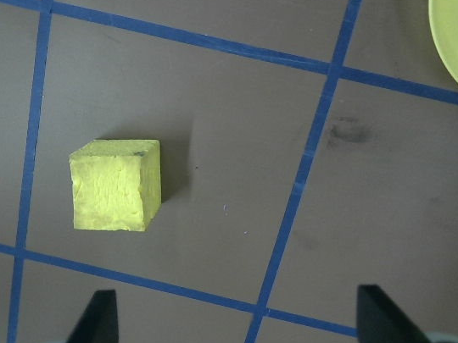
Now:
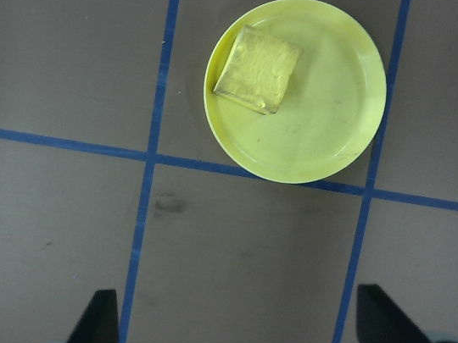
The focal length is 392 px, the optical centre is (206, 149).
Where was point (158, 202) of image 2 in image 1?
[335, 128]
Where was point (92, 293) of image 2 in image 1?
[241, 228]
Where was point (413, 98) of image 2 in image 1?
out of view
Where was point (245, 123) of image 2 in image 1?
out of view
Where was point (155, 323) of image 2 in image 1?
[310, 268]
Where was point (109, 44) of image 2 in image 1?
out of view
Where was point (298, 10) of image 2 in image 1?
out of view
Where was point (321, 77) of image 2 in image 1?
out of view
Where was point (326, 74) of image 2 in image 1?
out of view
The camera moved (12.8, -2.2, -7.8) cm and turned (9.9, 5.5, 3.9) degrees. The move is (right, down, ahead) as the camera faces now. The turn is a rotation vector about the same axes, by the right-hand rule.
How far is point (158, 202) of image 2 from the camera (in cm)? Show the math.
In image 1: (335, 128)
Lens distortion: small
With the camera's turn undone = (335, 128) rotated by (-9.9, -5.5, -3.9) degrees = (295, 188)
Parallax in x = 295 - 158 = 137 px
Pixels from centre = 295 - 206 = 89 px
Depth = (focal length * move right - pixels from centre * move ahead) / parallax = (392 * 12.8 - 89 * (-7.8)) / 137 = (5017.6 - (-694.2)) / 137 = 5711.8 / 137 = 41.7 cm
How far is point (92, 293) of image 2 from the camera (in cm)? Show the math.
In image 1: (241, 228)
Lens distortion: small
With the camera's turn undone = (241, 228) rotated by (-9.9, -5.5, -3.9) degrees = (212, 300)
Parallax in x = 212 - 92 = 120 px
Pixels from centre = 212 - 206 = 6 px
Depth = (focal length * move right - pixels from centre * move ahead) / parallax = (392 * 12.8 - 6 * (-7.8)) / 120 = (5017.6 - (-46.8)) / 120 = 5064.4 / 120 = 42.2 cm
